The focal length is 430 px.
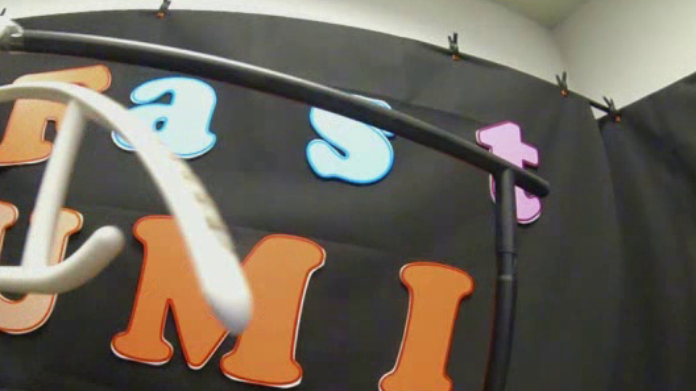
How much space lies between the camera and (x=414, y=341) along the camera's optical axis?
0.767 metres

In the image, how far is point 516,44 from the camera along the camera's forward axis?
5.682ft

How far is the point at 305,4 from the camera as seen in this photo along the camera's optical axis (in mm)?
1431

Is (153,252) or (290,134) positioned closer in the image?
(153,252)

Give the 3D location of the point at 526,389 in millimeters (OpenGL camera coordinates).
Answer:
(432, -434, -792)

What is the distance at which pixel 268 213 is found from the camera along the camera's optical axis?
815 mm

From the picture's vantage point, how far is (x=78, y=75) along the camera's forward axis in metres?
0.918

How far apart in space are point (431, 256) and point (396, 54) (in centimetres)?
61.4

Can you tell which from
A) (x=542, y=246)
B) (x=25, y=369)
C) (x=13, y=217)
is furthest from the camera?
(x=542, y=246)

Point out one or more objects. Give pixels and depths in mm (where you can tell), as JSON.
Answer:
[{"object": "white hanger", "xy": [57, 181]}, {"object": "black rail", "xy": [255, 77], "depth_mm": 274}]

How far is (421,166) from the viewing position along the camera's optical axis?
937 mm

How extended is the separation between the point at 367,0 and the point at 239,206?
3.998 feet

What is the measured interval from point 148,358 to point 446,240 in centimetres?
65.3

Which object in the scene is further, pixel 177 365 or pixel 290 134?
pixel 290 134

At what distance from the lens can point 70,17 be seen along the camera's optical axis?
103.1 cm

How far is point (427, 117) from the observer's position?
39.68 inches

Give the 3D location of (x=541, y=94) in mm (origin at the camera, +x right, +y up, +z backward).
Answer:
(611, 368, -1172)

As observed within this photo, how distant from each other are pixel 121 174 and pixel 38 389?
551 mm
